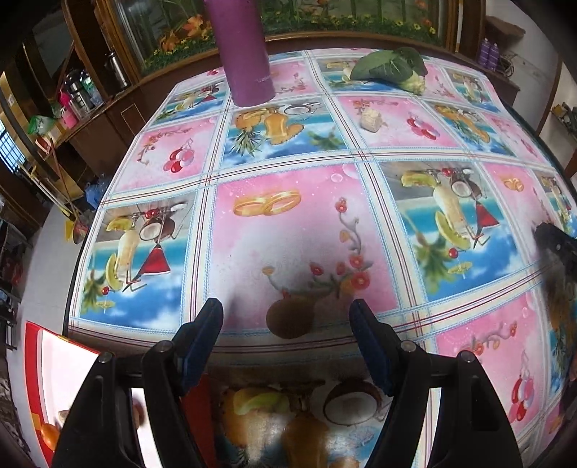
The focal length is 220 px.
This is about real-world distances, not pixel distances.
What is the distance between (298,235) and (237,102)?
9.18 inches

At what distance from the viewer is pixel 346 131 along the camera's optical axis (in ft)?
0.673

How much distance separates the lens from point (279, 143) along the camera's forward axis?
0.207 m

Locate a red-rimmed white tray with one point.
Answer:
(43, 363)

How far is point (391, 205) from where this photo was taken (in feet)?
0.509

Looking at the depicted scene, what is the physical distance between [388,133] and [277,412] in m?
0.262

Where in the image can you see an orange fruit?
(49, 433)

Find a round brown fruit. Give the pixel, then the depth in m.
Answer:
(290, 318), 0.127 m

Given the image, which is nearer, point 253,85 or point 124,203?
point 124,203

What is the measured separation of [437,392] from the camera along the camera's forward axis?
0.289ft

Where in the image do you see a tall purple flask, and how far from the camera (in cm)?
(249, 54), 19.7 cm

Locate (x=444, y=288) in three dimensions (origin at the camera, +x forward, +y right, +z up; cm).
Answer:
(12.0, 10.5, -3.0)

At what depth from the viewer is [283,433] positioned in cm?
9.3

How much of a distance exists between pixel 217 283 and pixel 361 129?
20.4 centimetres

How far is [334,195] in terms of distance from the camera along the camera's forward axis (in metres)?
0.166

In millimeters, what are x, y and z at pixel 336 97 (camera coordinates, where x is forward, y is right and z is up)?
(250, 68, 199)

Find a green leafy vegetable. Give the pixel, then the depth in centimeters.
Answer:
(389, 68), 23.6 centimeters

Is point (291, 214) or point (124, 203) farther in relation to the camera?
point (124, 203)

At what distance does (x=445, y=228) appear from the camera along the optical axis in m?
0.139

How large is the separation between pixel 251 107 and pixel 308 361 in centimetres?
29.6

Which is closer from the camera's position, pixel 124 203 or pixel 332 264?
pixel 332 264

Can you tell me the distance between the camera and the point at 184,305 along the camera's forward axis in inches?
5.48
